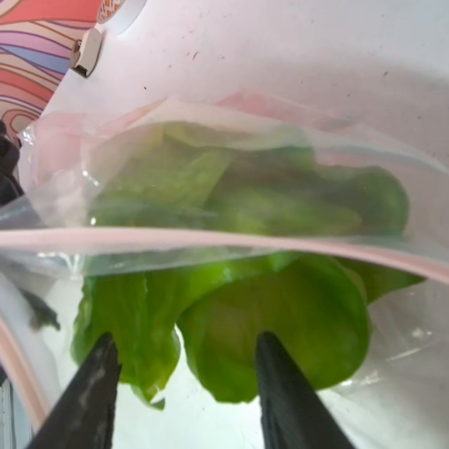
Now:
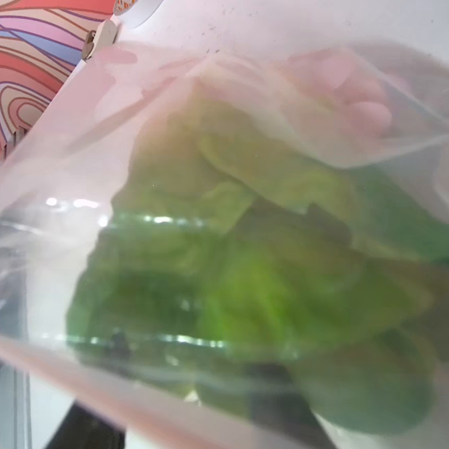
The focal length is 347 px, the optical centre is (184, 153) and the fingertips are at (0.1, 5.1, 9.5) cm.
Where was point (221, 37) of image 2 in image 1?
[199, 40]
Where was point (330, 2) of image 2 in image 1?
[294, 1]
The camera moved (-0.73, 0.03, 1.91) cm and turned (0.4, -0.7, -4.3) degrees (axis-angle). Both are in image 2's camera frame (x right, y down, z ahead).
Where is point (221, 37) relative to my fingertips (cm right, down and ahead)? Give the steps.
In image 1: (199, 40)
Lens distortion: small
Without the rotation = (199, 40) rotated by (-0.4, 0.7, 4.3) degrees = (212, 44)
Parallax in x = 212 - 221 = -9 px, too small to triangulate
Depth by eye ≈ 31.6 cm
Right of the camera ≈ 3.3 cm
Down from the camera ≈ -9.8 cm
From the fingertips = (right, down, depth) - fingertips = (3.3, -9.8, 31.6) - (0.1, 5.1, 9.5) = (3.2, -14.9, 22.1) cm
Would the fingertips close on that exact spot? no
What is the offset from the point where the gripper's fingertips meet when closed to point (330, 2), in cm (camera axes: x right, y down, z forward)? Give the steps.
In image 1: (294, 1)
Lens distortion: small
Without the rotation = (294, 1) rotated by (-0.4, 0.7, 4.3) degrees = (309, 12)
Parallax in x = 309 - 330 = -21 px
Pixels from centre = 309 - 184 = 125 px
Depth = (focal length × move right - pixels from centre × move ahead) / parallax = (347 × (-0.73) - 125 × 1.91) / (-21) = (-253.31 - 238.75) / (-21) = -492.06 / (-21) = 23.4 cm
Right of the camera ≈ 9.8 cm
Down from the camera ≈ -9.5 cm
From the fingertips = (right, down, depth) - fingertips = (9.8, -9.5, 23.4) - (0.1, 5.1, 9.5) = (9.7, -14.6, 13.9) cm
Would the fingertips close on that exact spot? no
